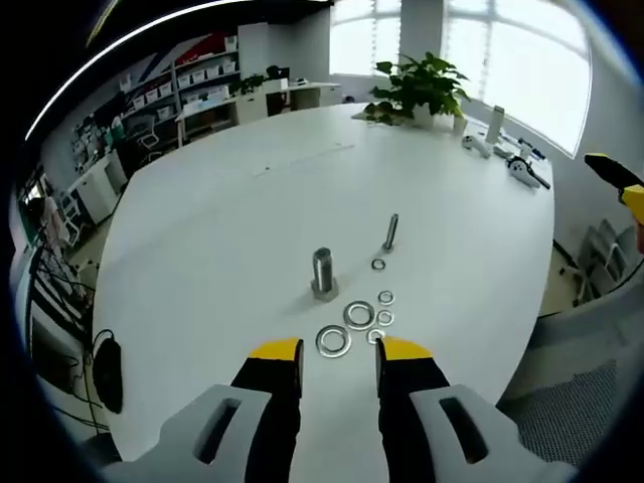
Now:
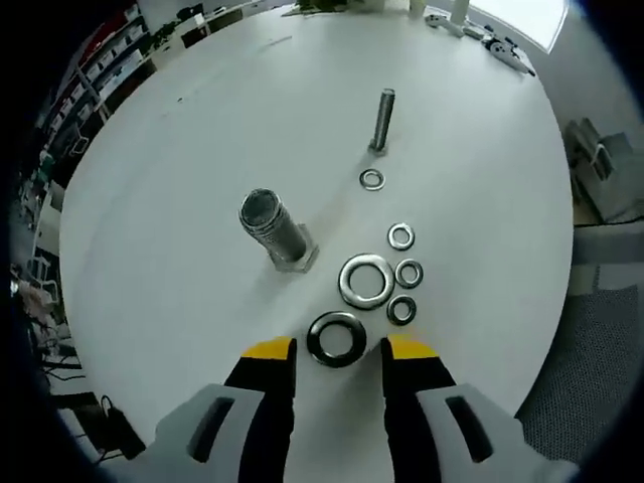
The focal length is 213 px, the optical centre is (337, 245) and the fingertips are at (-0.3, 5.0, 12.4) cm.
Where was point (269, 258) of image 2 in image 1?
[310, 287]
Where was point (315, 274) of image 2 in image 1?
[332, 304]
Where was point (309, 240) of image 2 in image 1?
[335, 285]
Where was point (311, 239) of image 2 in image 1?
[336, 285]
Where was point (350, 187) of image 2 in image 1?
[364, 266]
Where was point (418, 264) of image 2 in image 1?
[393, 314]
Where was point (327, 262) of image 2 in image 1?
[341, 300]
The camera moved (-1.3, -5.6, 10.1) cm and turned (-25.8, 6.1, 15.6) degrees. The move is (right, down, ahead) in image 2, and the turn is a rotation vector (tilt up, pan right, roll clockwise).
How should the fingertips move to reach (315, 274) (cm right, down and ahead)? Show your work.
Match in image 1: (332, 304)
Lens distortion: small
Corrected for the turn = (332, 304) rotated by (25.8, -6.1, -15.6) degrees = (312, 210)
Parallax in y = 210 - 274 = -64 px
Pixels from centre = 210 - 245 = -35 px
Depth = (focal length × move down - pixels from centre × move ahead) / parallax = (213 × (-5.6) - (-35) × 10.1) / (-64) = (-1192.8 - (-353.5)) / (-64) = -839.3 / (-64) = 13.1 cm
Right of the camera = (x - centre x) × depth / focal length = (315 - 337) × 13.1 / 213 = -1.4 cm
Down from the camera = (y - centre y) × depth / focal length = (274 - 245) × 13.1 / 213 = 1.8 cm
From the fingertips = (right, down, depth) - fingertips = (-1.4, 1.8, 13.1) - (-0.3, 5.0, 12.4) = (-1.1, -3.2, 0.7) cm
Between the fingers? no
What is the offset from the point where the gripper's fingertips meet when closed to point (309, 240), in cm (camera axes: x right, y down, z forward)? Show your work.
Match in image 1: (335, 285)
Lens distortion: small
Corrected for the turn = (335, 285) rotated by (25.8, -6.1, -15.6) degrees = (310, 191)
Parallax in y = 191 - 240 = -49 px
Pixels from centre = 191 - 245 = -54 px
Depth = (focal length × move down - pixels from centre × move ahead) / parallax = (213 × (-5.6) - (-54) × 10.1) / (-49) = (-1192.8 - (-545.4)) / (-49) = -647.4 / (-49) = 13.2 cm
Right of the camera = (x - centre x) × depth / focal length = (309 - 337) × 13.2 / 213 = -1.7 cm
Down from the camera = (y - centre y) × depth / focal length = (240 - 245) × 13.2 / 213 = -0.3 cm
From the fingertips = (right, down, depth) - fingertips = (-1.7, -0.3, 13.2) - (-0.3, 5.0, 12.4) = (-1.4, -5.3, 0.8) cm
Between the fingers? no
